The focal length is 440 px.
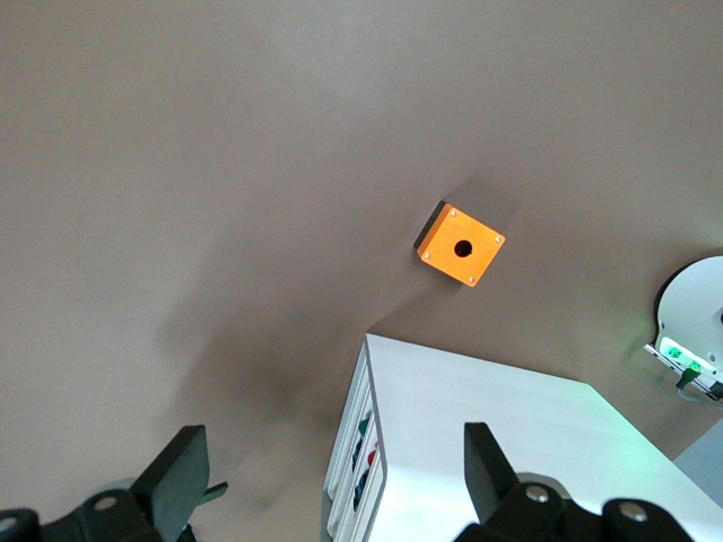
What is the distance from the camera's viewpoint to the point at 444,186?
55.7 cm

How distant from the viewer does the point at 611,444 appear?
0.488m

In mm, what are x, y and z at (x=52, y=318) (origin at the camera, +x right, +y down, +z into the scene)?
(-425, 63, 590)

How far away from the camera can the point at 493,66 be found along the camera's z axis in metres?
0.513

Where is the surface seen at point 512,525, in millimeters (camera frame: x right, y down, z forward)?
(31, 54, 92)

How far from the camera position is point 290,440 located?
672 mm

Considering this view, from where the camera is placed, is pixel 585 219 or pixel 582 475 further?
pixel 585 219

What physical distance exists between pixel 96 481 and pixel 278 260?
0.473m

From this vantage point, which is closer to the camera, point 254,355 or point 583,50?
point 583,50

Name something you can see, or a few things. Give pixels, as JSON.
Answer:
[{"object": "red cap", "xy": [372, 456]}, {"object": "cabinet", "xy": [508, 440]}]

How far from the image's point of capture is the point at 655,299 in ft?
2.040

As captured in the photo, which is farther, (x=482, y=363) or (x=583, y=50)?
(x=482, y=363)

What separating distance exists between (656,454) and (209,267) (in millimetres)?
587

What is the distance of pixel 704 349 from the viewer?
55.1 cm

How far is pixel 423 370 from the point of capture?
0.543 metres

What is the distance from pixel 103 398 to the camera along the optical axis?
63.3 centimetres

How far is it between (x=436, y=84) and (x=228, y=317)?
404 mm

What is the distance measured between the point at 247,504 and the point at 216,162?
54.3 centimetres
